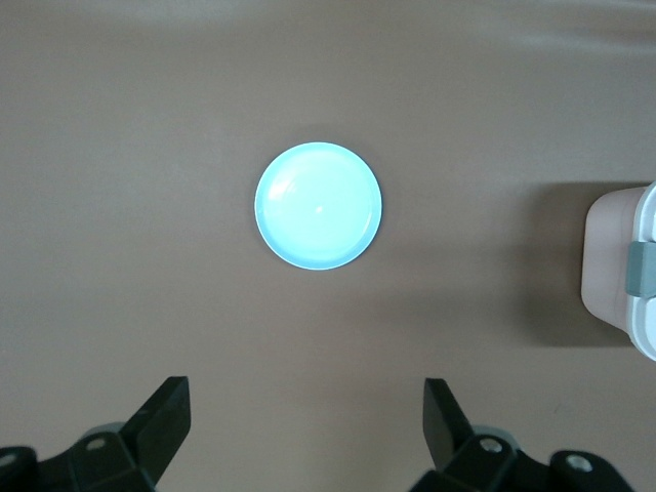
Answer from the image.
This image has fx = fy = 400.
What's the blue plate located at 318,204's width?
18.9 cm.
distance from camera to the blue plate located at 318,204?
59.1 cm.
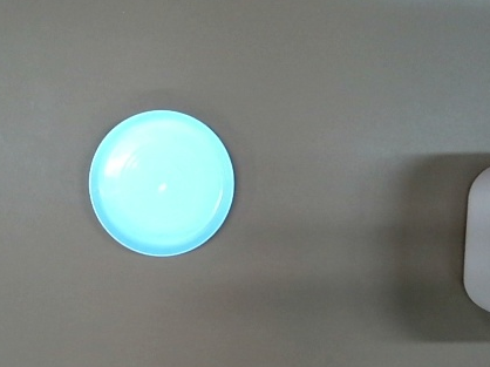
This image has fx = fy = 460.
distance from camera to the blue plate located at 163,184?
59.1 cm.
